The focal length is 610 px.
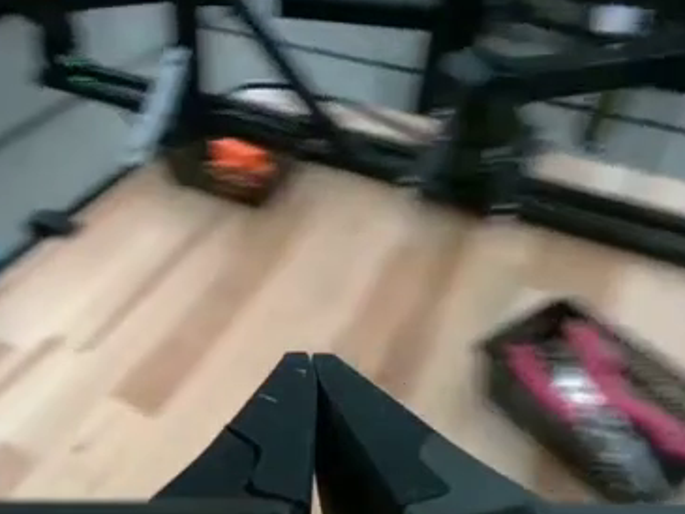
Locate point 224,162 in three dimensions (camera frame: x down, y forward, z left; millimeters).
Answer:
(-107, 684, 135)

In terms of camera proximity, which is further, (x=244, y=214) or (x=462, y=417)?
(x=244, y=214)

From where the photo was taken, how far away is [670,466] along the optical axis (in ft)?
1.46

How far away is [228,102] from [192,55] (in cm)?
9.8

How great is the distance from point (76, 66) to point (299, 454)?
36.57 inches

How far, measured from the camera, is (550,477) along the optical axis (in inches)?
18.45

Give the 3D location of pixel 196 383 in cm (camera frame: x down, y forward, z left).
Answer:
(10.4, 48.9, 12.1)

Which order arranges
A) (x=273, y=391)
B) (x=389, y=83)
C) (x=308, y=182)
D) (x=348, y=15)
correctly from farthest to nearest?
(x=389, y=83) → (x=348, y=15) → (x=308, y=182) → (x=273, y=391)

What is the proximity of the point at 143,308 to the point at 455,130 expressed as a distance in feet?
1.26

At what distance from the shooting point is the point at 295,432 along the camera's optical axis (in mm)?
74

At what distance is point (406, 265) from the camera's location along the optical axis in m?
0.64

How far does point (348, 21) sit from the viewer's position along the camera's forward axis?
1.10 metres

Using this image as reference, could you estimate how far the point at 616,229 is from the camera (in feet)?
2.29

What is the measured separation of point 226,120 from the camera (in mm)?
806

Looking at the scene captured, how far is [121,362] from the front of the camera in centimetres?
49.6

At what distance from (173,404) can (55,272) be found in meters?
0.20

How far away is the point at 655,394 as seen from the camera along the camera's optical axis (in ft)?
1.60

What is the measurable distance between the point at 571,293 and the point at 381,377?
0.23 meters

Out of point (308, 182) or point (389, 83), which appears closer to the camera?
point (308, 182)

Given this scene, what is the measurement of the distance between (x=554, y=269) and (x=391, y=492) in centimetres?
63.2

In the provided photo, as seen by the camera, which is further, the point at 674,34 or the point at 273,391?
the point at 674,34

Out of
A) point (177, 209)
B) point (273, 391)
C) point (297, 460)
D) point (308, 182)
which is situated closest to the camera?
point (297, 460)

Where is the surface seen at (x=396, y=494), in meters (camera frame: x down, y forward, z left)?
(0.024, 0.062, -0.005)
